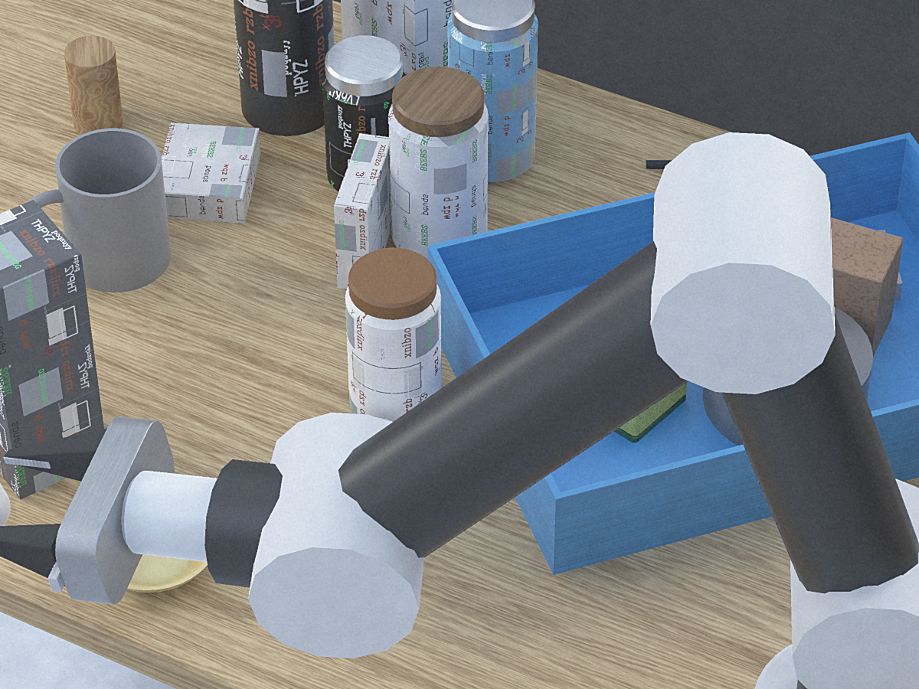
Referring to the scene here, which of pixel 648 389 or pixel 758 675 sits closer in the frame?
pixel 648 389

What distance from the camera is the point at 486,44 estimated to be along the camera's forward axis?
205.4 centimetres

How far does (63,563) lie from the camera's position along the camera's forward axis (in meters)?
1.589

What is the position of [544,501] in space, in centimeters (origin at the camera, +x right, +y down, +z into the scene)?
(5.6, 10.4, 184.1)

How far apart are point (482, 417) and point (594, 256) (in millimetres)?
548

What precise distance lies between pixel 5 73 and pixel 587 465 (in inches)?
24.89

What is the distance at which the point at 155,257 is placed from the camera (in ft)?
6.750

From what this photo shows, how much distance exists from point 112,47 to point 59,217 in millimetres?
142

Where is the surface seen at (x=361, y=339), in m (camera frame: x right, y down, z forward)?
(-0.067, -0.003, 1.896)

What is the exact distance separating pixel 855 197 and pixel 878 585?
55.1 centimetres

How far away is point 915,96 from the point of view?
2410 millimetres

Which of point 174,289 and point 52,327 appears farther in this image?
point 174,289

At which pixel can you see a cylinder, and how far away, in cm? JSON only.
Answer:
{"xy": [93, 84], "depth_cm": 215.0}

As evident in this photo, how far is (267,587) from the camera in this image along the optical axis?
1550 millimetres

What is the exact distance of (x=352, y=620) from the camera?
1565mm

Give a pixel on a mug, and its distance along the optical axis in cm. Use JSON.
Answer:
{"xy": [113, 207], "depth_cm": 200.4}

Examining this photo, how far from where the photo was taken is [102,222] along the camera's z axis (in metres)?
2.014

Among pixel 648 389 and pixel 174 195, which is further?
pixel 174 195

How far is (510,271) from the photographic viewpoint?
6.645ft
